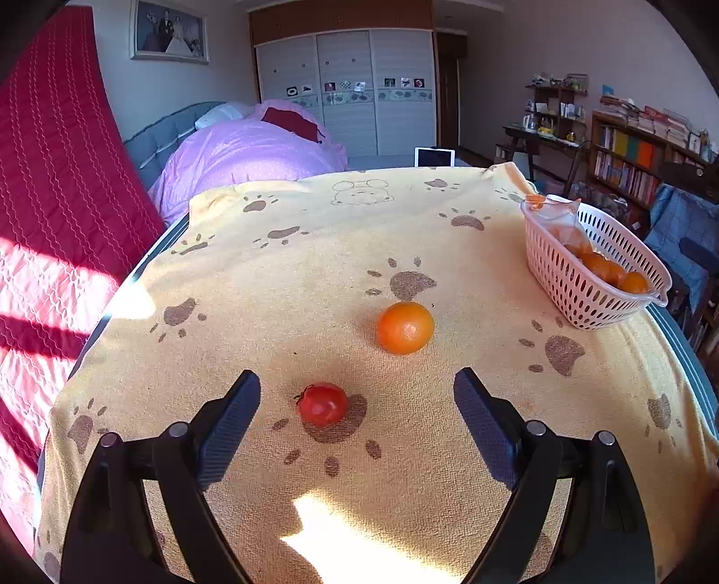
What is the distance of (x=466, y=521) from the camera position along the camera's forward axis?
10.5cm

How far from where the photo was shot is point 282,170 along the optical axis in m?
0.93

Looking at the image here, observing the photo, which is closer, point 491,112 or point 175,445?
point 175,445

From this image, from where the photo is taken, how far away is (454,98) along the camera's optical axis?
4.15 metres

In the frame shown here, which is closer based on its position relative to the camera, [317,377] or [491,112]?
[317,377]

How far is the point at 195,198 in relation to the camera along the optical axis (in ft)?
1.39

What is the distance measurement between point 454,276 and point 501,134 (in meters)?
4.12

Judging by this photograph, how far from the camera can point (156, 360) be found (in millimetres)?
203

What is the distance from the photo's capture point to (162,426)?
0.15m

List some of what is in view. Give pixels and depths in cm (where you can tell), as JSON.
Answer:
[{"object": "white perforated basket", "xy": [580, 288], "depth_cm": 16.6}, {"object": "orange", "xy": [405, 327], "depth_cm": 18.4}, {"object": "yellow paw-print cloth", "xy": [315, 270], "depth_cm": 28.0}, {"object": "red quilted mattress", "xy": [54, 202]}, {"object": "purple quilt", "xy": [243, 157], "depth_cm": 93.8}, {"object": "small red tomato", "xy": [321, 403], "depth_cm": 15.2}]

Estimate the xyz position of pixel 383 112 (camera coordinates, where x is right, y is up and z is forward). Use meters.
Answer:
(0.346, 2.428, 3.071)

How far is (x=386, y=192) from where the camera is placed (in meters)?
0.44

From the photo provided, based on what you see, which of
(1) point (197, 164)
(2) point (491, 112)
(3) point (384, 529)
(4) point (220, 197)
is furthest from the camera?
(2) point (491, 112)

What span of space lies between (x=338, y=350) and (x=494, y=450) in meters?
0.15

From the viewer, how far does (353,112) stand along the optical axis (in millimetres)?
3080

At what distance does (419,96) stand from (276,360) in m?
3.92

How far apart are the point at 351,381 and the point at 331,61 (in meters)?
3.94

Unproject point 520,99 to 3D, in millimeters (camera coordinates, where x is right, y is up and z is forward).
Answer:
(2062, 2489, 2354)
